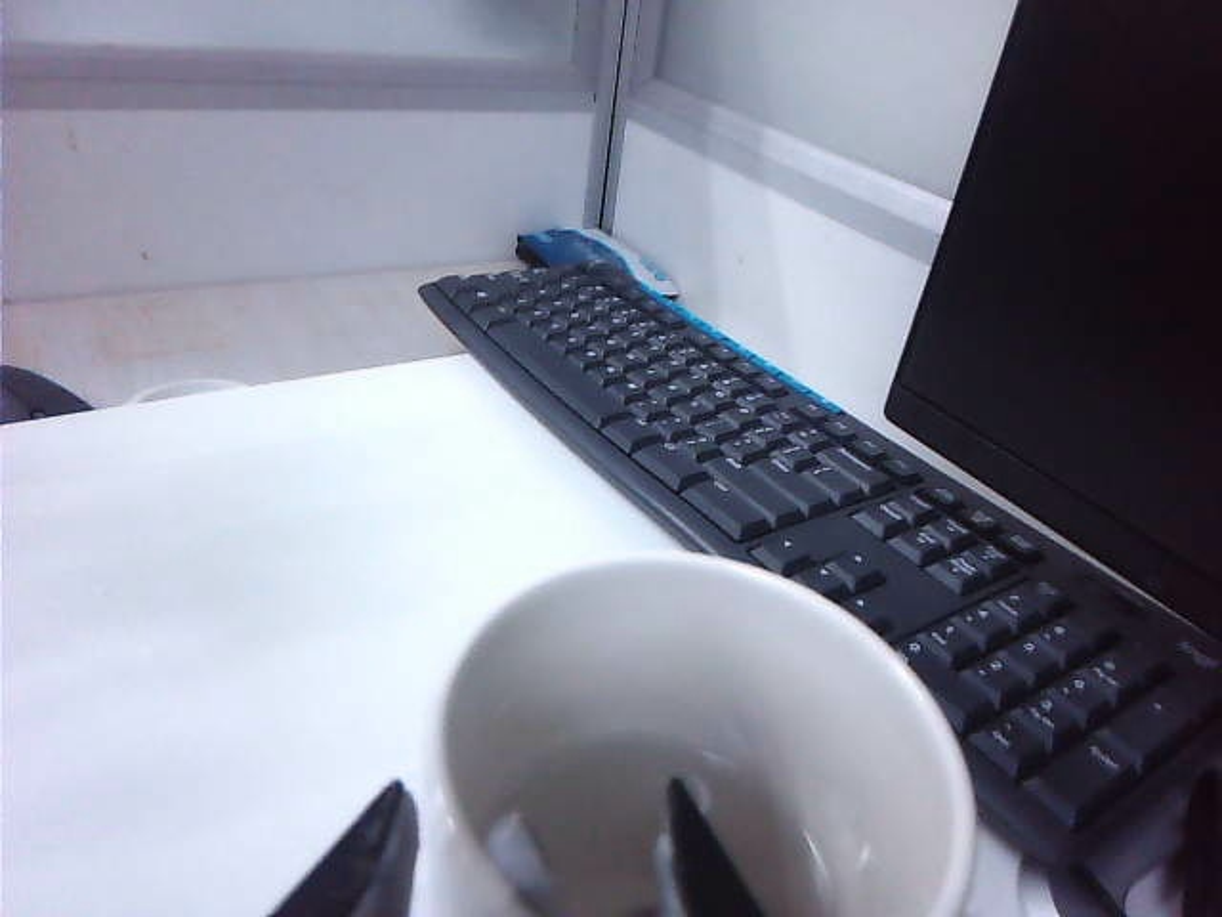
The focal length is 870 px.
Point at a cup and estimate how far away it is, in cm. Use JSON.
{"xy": [634, 673], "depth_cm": 17.1}
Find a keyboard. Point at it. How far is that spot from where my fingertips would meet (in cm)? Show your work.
Where the fingertips would meet: pixel (540, 793), depth ≈ 9.6 cm
Keyboard: pixel (1079, 696), depth ≈ 28.4 cm
Forward = object depth - fingertip depth = 28.4 - 9.6 = 18.8 cm
Right of the fingertips ≈ 15.8 cm
Down from the fingertips ≈ 4.1 cm
Total distance = √(forward² + right² + down²) = √(18.8² + 15.8² + 4.1²) = 24.9 cm
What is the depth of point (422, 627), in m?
0.315
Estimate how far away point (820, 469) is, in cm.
37.8
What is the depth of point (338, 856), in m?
0.082
